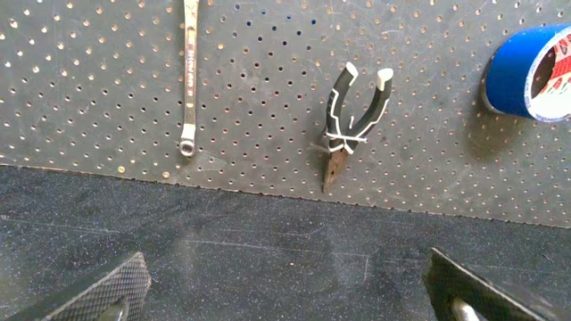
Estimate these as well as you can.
Estimate the sideways and vertical offset of the wrench at [188, 76] from the gripper's line of sight. [cm] Use a full sentence.
Answer:
The sideways and vertical offset from the gripper's axis to the wrench at [188, 76] is 11.1 cm left and 1.9 cm up.
If I want the jaws centered on the blue tape roll at [531, 72] vertically in the wrist view, how far up or down do I go, in cm? Use a full sentence.
Answer:
On the wrist cam picture, the blue tape roll at [531, 72] is away from where the fingers aim, vertically, by 2.6 cm up.
Does reaching the blue tape roll at [531, 72] mean moving the hand left or right? Use a full sentence.
Answer:
Measured against the claw, the blue tape roll at [531, 72] lies right.
How far away along the pointing direction is the wrench at [188, 76] from the gripper fingertips, in cm? Use a full sentence.
Answer:
Only counting the approach direction, the wrench at [188, 76] is forward of the fingertip plane by 23.4 cm.
Tell me the along-axis distance from the gripper's tips to the blue tape roll at [531, 72]. [cm] Use a full sentence.
Answer:
Projected onto the approach axis, the distance from the fingertips to the blue tape roll at [531, 72] comes to 23.9 cm.
